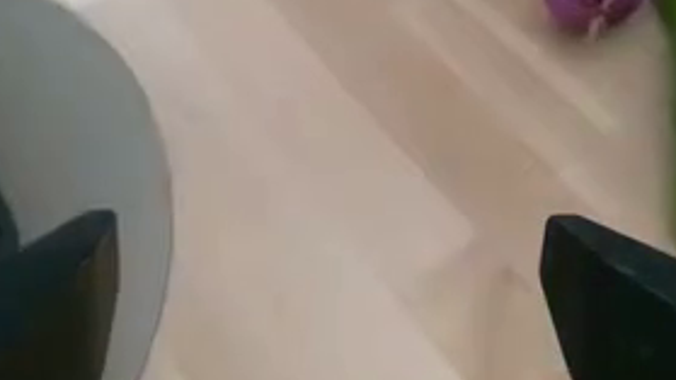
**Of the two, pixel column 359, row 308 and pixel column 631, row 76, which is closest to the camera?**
Pixel column 359, row 308 is closer.

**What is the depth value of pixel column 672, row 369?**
I'd say 3.3 inches.

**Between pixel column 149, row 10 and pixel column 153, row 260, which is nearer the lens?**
The nearer one is pixel column 153, row 260.

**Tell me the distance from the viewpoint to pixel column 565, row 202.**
14.3 inches or so.

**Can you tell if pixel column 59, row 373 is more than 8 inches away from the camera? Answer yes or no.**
No.

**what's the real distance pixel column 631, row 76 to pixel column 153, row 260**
They're about 9.7 inches apart.

